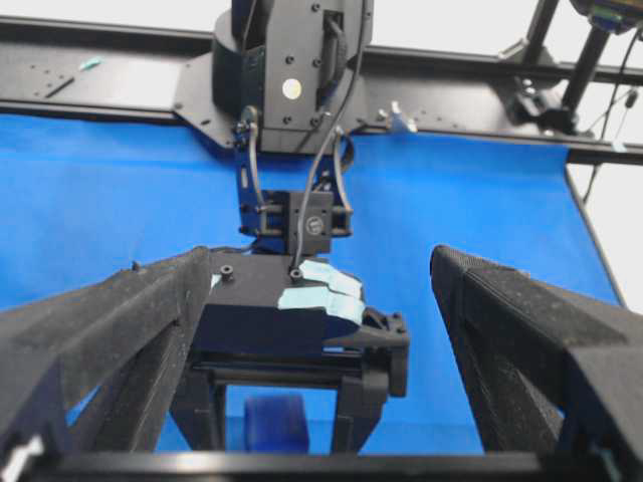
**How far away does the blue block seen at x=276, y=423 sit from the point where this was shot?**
356 millimetres

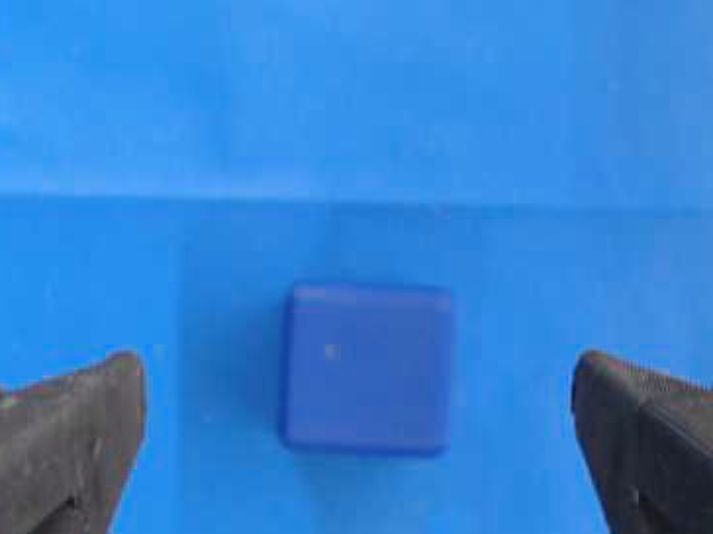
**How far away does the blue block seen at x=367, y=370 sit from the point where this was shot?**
290 millimetres

